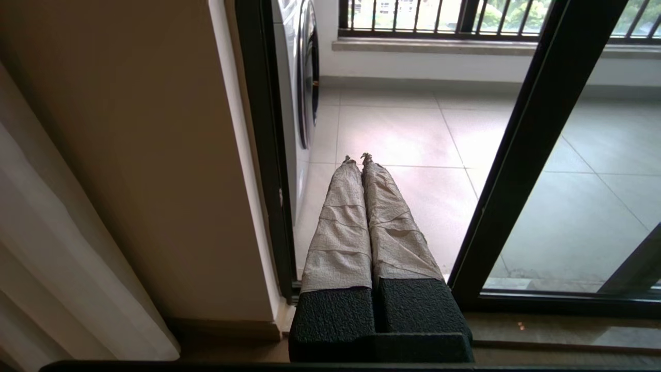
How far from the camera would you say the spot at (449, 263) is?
Looks like 1.326 meters.
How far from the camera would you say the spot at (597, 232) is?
Looks like 1.383 meters.
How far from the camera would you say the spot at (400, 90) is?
Looks like 2.440 meters.
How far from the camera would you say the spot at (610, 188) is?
Looks like 1.581 meters.
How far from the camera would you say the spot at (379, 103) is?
Looks like 2.307 meters.
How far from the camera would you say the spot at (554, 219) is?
Looks like 1.448 meters.
